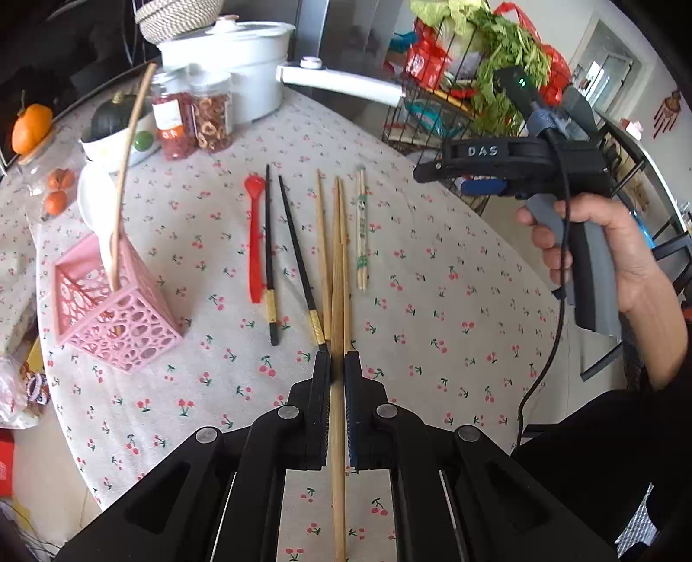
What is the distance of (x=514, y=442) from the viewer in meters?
0.201

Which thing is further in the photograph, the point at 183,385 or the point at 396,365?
the point at 396,365

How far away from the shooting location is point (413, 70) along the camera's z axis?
0.372 metres

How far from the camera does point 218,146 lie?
328mm

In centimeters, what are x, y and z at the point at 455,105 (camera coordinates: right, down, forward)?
(22.4, -35.7, 38.0)

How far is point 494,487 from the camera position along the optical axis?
4.1 cm

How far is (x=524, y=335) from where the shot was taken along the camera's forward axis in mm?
263

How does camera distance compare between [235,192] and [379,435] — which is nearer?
[379,435]

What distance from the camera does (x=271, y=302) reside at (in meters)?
0.236

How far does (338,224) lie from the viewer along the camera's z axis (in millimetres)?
294

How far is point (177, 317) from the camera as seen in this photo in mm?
217

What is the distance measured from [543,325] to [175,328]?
42.0 cm

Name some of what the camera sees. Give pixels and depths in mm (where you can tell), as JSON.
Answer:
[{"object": "white bowl", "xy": [117, 147]}, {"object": "desk", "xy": [454, 303], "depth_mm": 271}, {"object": "bamboo chopstick", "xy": [338, 411]}, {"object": "white pot", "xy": [234, 56]}]

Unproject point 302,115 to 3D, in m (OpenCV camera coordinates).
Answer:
(-0.067, -0.332, 0.418)

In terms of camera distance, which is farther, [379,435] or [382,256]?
[382,256]

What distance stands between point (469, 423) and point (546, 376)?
0.140m

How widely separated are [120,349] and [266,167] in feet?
0.951

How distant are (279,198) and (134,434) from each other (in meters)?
0.303
